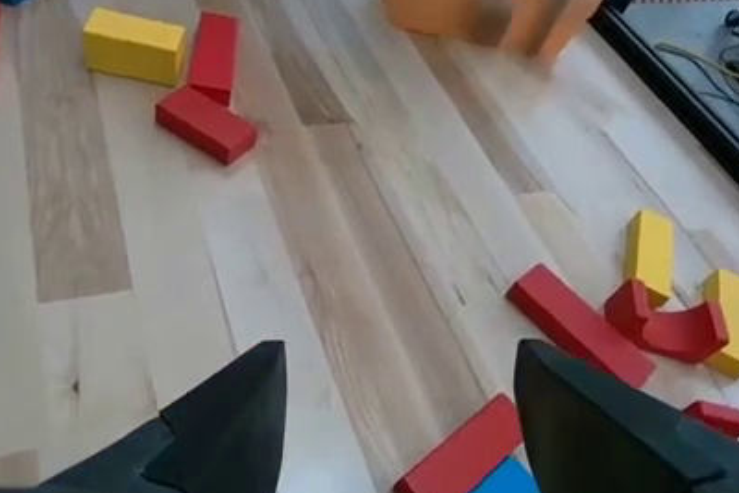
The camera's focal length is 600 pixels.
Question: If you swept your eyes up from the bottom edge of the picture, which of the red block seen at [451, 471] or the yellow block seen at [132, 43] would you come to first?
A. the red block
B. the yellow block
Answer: A

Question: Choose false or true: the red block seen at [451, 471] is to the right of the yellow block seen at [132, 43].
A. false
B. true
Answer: B

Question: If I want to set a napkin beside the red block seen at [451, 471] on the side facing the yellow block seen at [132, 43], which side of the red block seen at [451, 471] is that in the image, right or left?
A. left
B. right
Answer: A

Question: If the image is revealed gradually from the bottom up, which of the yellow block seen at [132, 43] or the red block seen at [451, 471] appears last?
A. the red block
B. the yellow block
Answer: B

